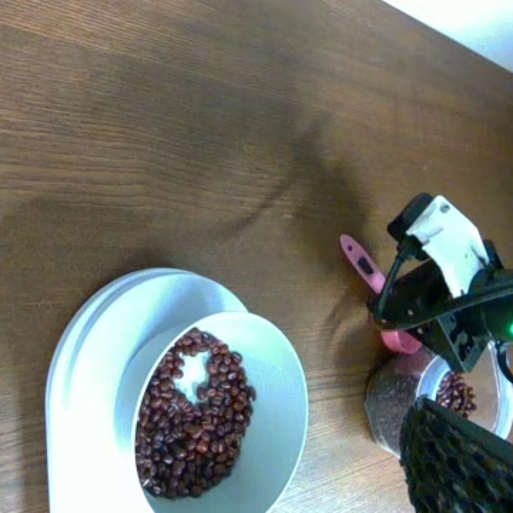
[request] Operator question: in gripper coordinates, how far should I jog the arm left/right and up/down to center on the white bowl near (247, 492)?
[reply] Right: 1.2in and down: 6.5in.
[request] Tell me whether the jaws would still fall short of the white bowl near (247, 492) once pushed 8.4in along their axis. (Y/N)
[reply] N.
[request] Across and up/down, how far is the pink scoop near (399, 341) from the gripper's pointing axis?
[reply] Right: 8.0in and down: 7.9in.
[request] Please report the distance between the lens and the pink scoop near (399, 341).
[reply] 17.8in.
